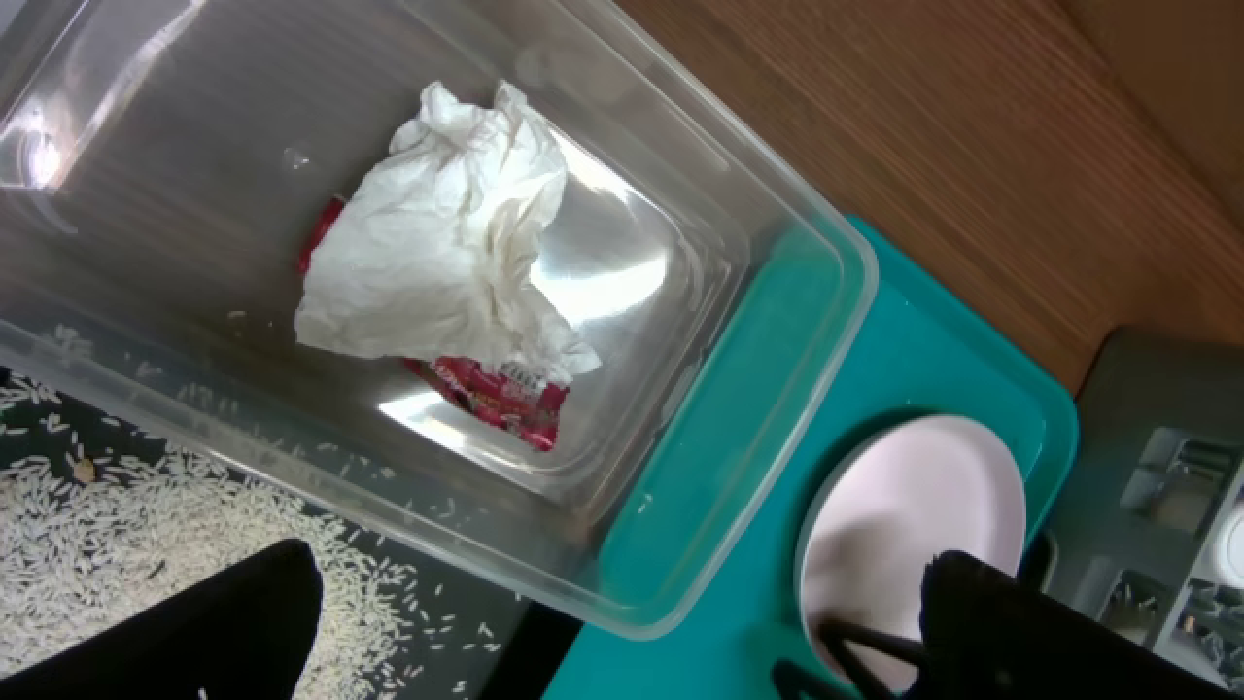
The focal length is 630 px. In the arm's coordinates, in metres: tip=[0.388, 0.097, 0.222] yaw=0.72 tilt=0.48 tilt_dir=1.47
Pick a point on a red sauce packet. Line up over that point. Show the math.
Red sauce packet: at (508, 397)
Going straight down, the gripper lands at: (468, 374)
Error right in the image ≈ 0.016 m
Error up in the image ≈ -0.012 m
Image right, in the arm's axes = (cos(yaw), sin(yaw)) = (cos(0.72), sin(0.72)) = (0.752, 0.659)
Image up, in the arm's axes = (-sin(yaw), cos(yaw)) = (-0.659, 0.752)
Move = error right × image right + error up × image up = 0.016 × (0.752, 0.659) + (-0.012) × (-0.659, 0.752) = (0.020, 0.002) m
Goal = tip + move = (0.388, 0.097) + (0.020, 0.002) = (0.408, 0.099) m
Length of the move = √(0.020² + 0.002²) = 0.02010 m
Lined up before moving (within 0.02 m)? 0.02010 ≥ 0.02, so no
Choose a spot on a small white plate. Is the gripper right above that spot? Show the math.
Small white plate: at (918, 498)
Going straight down, the gripper lands at: (468, 374)
Error right in the image ≈ 0.298 m
Error up in the image ≈ -0.107 m
Image right, in the arm's axes = (cos(yaw), sin(yaw)) = (cos(0.72), sin(0.72)) = (0.752, 0.659)
Image up, in the arm's axes = (-sin(yaw), cos(yaw)) = (-0.659, 0.752)
Move = error right × image right + error up × image up = 0.298 × (0.752, 0.659) + (-0.107) × (-0.659, 0.752) = (0.295, 0.116) m
Goal = tip + move = (0.388, 0.097) + (0.295, 0.116) = (0.683, 0.213) m
Length of the move = √(0.295² + 0.116²) = 0.317 m
Lined up (within 0.02 m)? 0.317 ≥ 0.02, so no
